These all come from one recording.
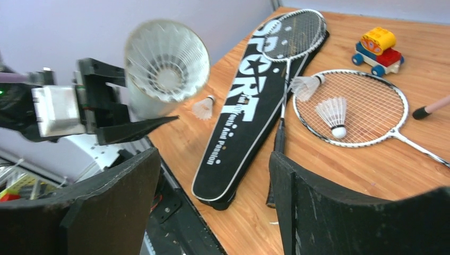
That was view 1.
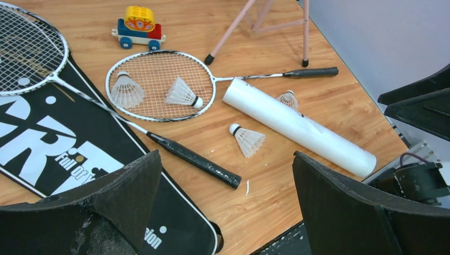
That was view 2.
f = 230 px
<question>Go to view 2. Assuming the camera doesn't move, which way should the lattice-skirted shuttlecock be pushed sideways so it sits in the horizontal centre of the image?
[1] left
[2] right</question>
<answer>2</answer>
